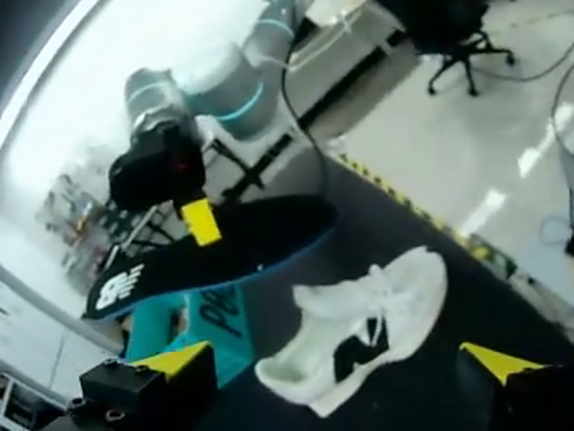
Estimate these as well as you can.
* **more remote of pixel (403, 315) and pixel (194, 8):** Pixel (194, 8)
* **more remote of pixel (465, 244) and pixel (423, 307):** Pixel (465, 244)
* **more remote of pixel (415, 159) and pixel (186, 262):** Pixel (415, 159)
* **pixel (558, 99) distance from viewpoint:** 1.3 metres
